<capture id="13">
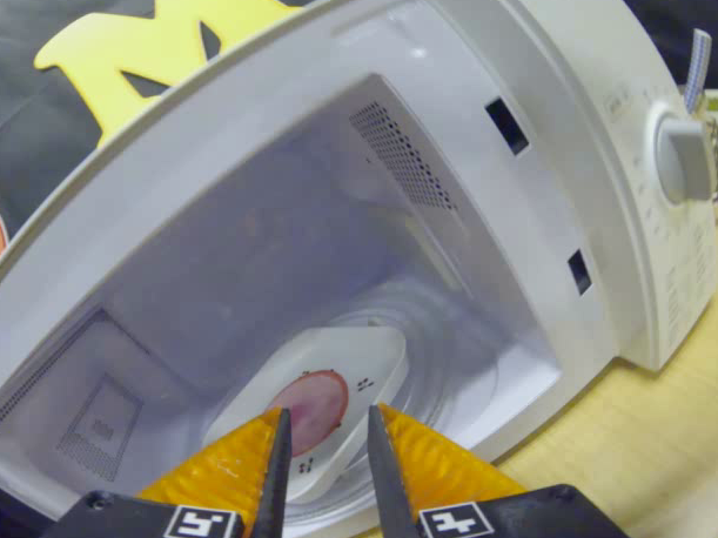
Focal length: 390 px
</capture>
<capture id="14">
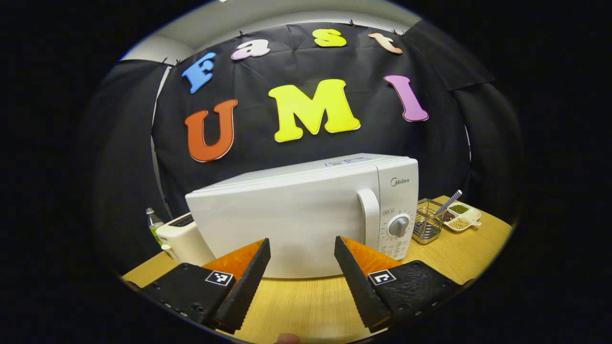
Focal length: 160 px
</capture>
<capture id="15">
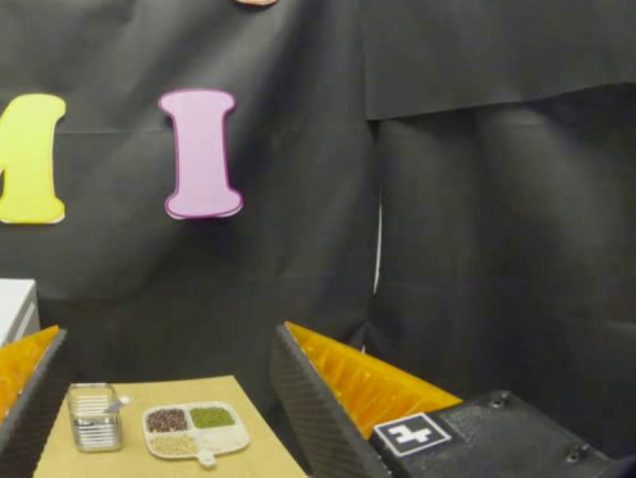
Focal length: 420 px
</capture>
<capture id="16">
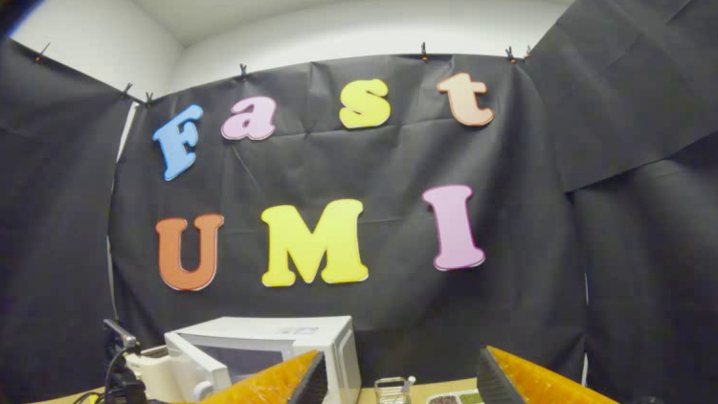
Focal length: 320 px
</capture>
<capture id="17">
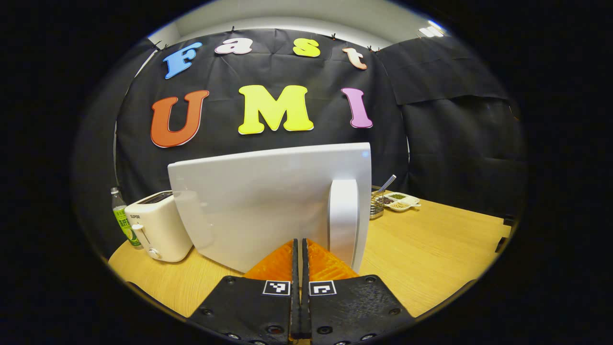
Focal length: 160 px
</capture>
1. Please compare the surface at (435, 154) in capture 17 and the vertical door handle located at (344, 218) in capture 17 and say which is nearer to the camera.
Going with the vertical door handle located at (344, 218) in capture 17.
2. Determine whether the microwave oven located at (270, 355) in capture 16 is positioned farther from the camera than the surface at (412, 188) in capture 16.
no
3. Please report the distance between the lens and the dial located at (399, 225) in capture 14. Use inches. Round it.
Approximately 7 inches.
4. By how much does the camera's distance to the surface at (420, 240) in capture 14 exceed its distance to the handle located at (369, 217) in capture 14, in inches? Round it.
That's about 3 inches.
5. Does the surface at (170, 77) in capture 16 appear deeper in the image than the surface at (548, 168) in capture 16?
yes
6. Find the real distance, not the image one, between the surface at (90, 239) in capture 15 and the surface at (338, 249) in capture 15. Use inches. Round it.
~22 inches
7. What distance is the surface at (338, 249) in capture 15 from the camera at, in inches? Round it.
40 inches, roughly.
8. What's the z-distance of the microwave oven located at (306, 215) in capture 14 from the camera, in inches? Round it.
8 inches, roughly.
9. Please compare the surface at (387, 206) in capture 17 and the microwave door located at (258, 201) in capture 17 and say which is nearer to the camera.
The microwave door located at (258, 201) in capture 17 is closest.
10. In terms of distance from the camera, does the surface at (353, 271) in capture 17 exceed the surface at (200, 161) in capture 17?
no
